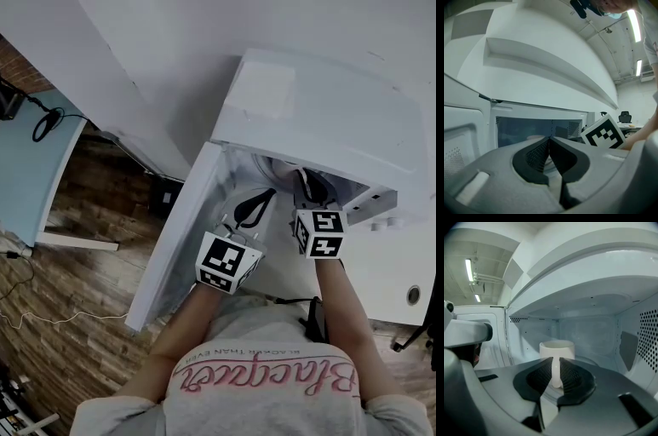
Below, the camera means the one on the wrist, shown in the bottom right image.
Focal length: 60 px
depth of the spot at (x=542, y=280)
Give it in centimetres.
6.1 centimetres
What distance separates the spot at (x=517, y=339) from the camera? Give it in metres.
0.201 metres
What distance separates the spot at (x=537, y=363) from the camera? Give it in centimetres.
9.0 centimetres
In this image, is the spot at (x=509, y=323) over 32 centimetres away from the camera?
No
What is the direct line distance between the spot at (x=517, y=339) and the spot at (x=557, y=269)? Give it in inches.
8.5 inches
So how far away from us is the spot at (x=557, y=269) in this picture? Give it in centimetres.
4.6 centimetres
